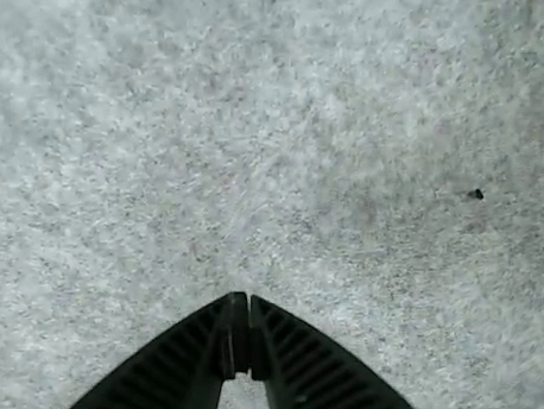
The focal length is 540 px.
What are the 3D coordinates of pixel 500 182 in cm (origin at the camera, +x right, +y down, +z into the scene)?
(7.0, -0.7, 16.6)

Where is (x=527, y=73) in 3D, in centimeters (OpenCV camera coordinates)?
(7.0, -3.6, 15.0)

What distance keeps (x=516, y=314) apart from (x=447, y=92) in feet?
0.285

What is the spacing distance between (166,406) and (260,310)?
0.038 meters

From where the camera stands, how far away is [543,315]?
19.0 cm

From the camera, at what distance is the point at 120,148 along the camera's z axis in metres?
0.157

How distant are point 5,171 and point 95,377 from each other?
0.084 meters

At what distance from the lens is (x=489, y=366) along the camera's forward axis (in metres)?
0.200

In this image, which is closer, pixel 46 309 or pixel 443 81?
pixel 443 81

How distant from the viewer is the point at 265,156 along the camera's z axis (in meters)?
0.159

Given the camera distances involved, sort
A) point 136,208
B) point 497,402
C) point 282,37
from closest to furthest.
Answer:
point 282,37, point 136,208, point 497,402

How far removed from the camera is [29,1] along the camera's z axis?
0.454 feet

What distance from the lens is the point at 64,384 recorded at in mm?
198

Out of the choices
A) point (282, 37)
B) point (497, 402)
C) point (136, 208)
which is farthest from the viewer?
point (497, 402)

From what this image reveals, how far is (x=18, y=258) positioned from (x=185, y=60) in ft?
0.280

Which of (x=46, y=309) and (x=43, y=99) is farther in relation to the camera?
(x=46, y=309)

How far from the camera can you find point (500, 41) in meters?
0.146

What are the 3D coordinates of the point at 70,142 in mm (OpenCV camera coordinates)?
(-58, -18, 156)

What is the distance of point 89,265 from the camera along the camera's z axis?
0.574ft

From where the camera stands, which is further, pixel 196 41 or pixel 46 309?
pixel 46 309

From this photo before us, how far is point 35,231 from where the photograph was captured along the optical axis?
0.169 metres

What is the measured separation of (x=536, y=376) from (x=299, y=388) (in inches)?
5.73

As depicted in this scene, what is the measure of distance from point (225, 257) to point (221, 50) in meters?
0.065
